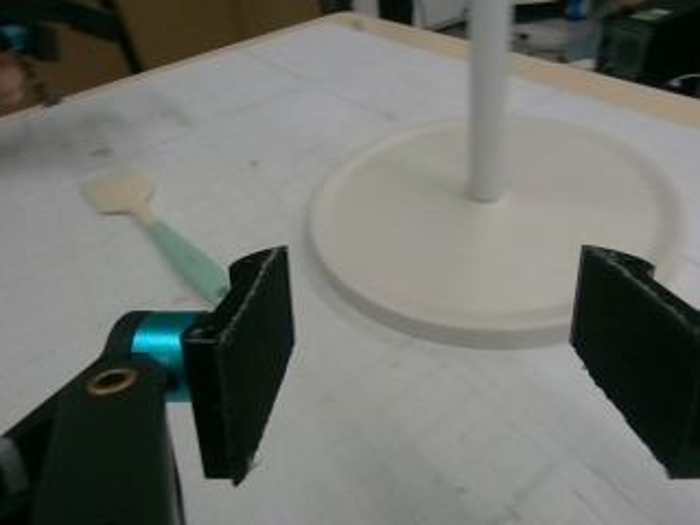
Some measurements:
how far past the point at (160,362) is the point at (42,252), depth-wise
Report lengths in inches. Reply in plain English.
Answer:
By about 9.7 in.
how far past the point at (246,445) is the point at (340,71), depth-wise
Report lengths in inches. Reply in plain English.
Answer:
By about 16.7 in.
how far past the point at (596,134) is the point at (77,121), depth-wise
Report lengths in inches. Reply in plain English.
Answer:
By about 7.9 in.
